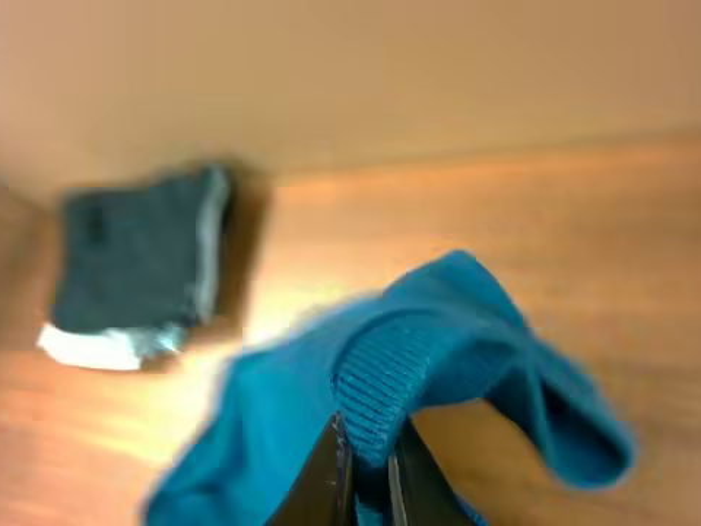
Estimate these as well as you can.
Compute the depth of the spot at (165, 48) in camera coordinates. Give it in centimetres. 46.4 cm
does the camera sit more than 40 cm from the spot at (142, 271) yes
Check if the spot at (82, 325) is closer to camera than the spot at (614, 288). no
I'd like the distance from the camera to the spot at (638, 159). Give it in centimetres. 43.9 cm
Measure the spot at (211, 254) to the spot at (638, 159), straight line. Give it in centimetres. 48.2 cm
which one is more distant the spot at (361, 436) or the spot at (211, 254) the spot at (211, 254)
